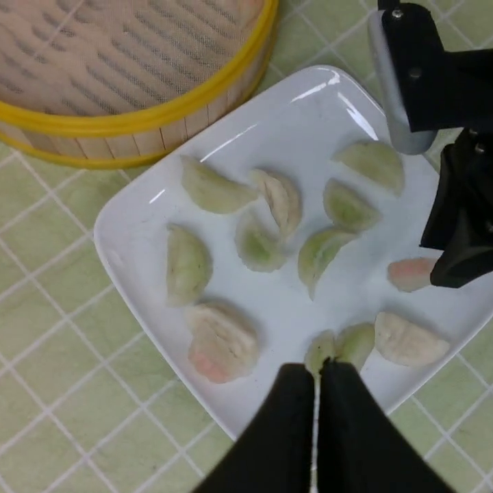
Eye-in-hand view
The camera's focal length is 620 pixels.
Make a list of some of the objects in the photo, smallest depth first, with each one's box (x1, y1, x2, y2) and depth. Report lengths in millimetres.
- white dumpling: [185, 302, 260, 383], 409 mm
- white dumpling: [166, 225, 212, 306], 413 mm
- white dumpling: [375, 312, 450, 367], 424 mm
- white dumpling: [336, 323, 375, 372], 425 mm
- white dumpling: [297, 227, 357, 300], 426 mm
- white dumpling: [235, 211, 286, 273], 431 mm
- white dumpling: [180, 155, 257, 214], 432 mm
- white dumpling: [250, 169, 302, 240], 438 mm
- white dumpling: [323, 179, 381, 232], 449 mm

